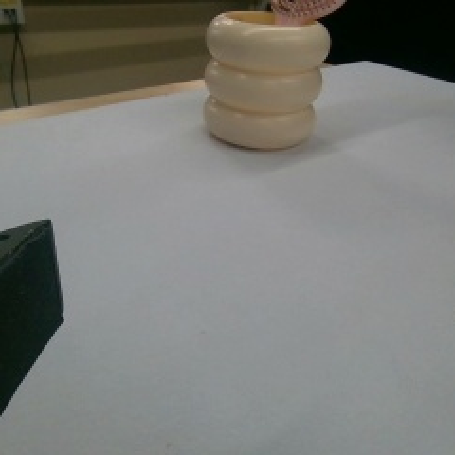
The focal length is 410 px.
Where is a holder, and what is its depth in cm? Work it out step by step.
Location: (266, 80)
Edge pixels: (206, 79), (322, 82)
Size in the image = sqrt((322 - 206)^2 + (82 - 79)^2) = 116 px
Actual size: about 9.7 cm
Distance = focal length * actual size / size in the image = 410 * 9.7 / 116 = 34.3 cm
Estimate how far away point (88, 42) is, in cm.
147.8
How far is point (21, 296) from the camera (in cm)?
7.9
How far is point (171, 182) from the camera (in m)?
0.307
